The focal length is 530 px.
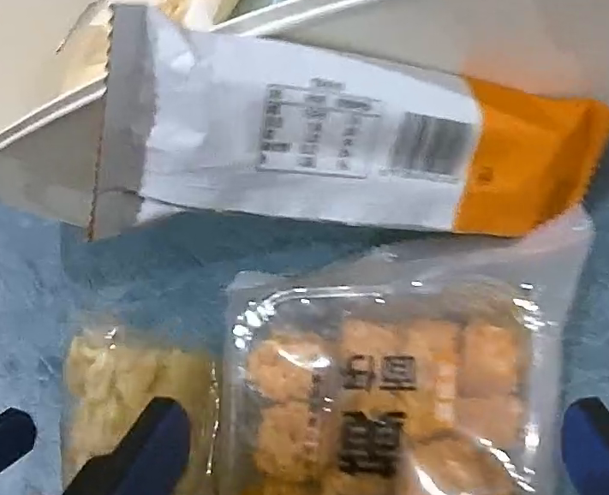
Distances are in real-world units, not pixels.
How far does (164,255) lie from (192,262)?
0.052ft

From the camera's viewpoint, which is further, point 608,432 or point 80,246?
point 80,246

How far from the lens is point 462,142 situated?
0.380 feet

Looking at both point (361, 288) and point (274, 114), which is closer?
point (274, 114)

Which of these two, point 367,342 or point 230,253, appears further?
point 230,253

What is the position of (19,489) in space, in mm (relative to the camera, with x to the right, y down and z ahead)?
(-152, 121, 221)

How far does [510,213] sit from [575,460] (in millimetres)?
63

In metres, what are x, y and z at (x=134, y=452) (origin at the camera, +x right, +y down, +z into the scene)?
(-0.033, 0.038, 0.090)

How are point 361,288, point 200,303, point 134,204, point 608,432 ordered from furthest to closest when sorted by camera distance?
point 200,303, point 361,288, point 134,204, point 608,432

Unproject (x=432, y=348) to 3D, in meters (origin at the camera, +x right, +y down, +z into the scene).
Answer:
(0.030, 0.024, 0.121)

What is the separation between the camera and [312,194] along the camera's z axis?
0.113m

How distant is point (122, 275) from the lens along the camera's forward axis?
0.732 feet

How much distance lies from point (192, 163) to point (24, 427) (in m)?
0.138

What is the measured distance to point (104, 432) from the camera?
0.127 meters

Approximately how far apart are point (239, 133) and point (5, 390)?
8.98 inches

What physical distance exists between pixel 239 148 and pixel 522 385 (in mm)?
81

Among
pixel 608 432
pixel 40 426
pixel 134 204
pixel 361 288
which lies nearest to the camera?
pixel 608 432

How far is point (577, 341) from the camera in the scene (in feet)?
0.442

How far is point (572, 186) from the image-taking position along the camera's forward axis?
5.08 inches

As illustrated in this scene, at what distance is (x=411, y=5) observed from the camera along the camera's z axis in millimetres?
99

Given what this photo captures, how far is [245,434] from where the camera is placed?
13.5cm

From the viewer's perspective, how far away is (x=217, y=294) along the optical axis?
196 mm

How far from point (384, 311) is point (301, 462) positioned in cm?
4.4
